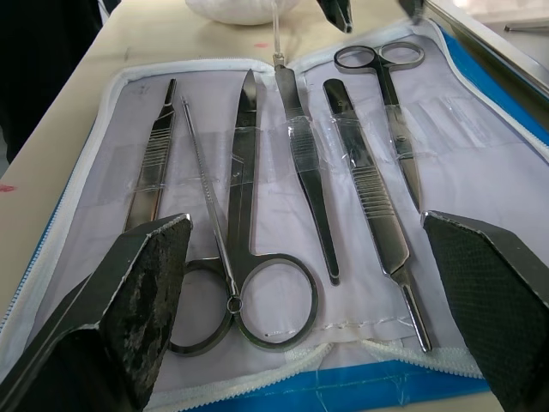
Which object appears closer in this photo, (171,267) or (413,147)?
(171,267)

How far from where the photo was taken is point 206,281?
0.333ft

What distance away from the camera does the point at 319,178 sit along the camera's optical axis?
123mm

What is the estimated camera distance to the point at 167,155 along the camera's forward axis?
142 millimetres

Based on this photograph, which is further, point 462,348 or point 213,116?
point 213,116

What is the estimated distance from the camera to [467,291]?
7.8cm

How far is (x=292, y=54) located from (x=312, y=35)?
3.3 cm

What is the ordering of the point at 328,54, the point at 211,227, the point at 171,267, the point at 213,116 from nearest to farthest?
the point at 171,267
the point at 211,227
the point at 213,116
the point at 328,54

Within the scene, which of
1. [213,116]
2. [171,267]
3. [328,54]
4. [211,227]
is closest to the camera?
[171,267]

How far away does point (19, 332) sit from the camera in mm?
90

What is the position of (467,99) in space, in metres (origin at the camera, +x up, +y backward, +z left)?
(0.046, -0.149, -0.086)

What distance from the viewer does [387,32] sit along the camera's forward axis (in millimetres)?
203

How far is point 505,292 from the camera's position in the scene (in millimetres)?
63

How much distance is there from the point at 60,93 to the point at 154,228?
0.161 m

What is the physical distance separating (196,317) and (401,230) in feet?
0.216

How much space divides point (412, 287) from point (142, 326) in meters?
0.070

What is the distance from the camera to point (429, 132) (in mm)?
135

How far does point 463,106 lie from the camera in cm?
14.5

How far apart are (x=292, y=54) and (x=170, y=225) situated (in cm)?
16.1

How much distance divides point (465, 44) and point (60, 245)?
22.6cm

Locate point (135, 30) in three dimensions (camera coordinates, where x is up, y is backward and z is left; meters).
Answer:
(0.139, -0.268, 0.112)

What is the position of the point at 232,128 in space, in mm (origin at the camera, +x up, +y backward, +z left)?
(34, -152, 19)

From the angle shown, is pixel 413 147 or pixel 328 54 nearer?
pixel 413 147
